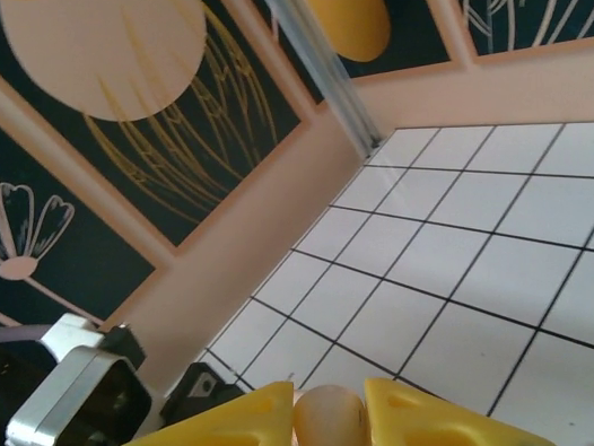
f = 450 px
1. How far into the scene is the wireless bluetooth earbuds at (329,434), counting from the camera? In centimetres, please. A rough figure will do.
8 centimetres
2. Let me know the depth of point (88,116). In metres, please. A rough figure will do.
0.61 metres
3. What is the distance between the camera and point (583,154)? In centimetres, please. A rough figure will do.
51 centimetres
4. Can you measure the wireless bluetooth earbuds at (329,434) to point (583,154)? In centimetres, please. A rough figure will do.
56 centimetres
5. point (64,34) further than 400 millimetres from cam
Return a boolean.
true
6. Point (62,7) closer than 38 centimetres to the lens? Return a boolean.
false
